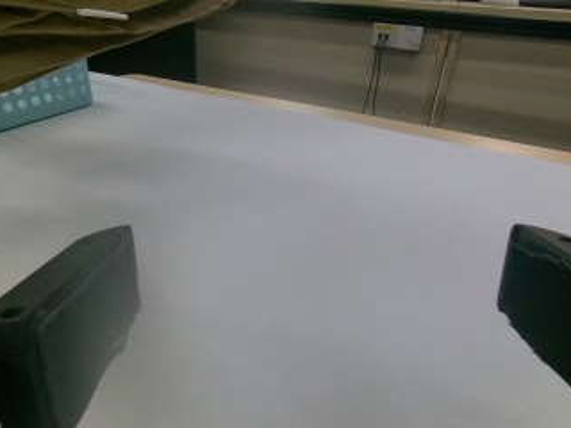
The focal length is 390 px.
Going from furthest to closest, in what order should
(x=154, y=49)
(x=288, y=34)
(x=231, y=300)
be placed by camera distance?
(x=288, y=34)
(x=154, y=49)
(x=231, y=300)

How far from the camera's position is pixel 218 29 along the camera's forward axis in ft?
5.343

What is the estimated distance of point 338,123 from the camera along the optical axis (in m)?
0.445

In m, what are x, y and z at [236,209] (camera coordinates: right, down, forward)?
(-0.036, -0.003, 0.286)

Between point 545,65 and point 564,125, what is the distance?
0.210 meters

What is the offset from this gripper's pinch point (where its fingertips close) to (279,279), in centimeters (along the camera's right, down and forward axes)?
(-1.2, 3.1, 11.3)

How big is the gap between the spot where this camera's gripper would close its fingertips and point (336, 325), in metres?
0.101

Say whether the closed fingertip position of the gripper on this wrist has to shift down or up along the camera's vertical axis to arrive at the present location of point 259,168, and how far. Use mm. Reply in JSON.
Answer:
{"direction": "up", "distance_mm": 47}

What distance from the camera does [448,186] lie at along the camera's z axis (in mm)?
328

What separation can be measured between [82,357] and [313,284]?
163mm

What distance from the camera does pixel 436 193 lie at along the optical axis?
1.035 feet

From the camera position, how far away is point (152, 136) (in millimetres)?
398

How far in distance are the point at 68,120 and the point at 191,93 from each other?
160 mm

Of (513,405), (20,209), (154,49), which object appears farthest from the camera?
(154,49)

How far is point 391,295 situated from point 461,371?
5.3cm

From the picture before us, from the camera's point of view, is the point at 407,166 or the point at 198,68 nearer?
the point at 407,166

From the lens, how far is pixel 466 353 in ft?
0.606

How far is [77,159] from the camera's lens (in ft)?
1.141

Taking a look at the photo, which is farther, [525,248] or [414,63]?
[414,63]

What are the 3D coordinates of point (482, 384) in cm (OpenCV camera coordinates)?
(8.8, 7.6, 17.2)

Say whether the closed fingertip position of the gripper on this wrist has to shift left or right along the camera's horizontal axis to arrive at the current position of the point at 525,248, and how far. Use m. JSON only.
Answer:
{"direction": "right", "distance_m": 0.043}

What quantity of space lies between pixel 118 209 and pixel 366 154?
22.8cm

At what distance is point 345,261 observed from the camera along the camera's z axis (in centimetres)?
24.0

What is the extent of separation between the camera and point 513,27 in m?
1.180

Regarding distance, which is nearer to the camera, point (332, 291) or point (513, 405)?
point (513, 405)

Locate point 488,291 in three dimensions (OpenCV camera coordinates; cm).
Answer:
(11.6, 4.4, 22.2)

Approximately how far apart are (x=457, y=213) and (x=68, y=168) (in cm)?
32.3
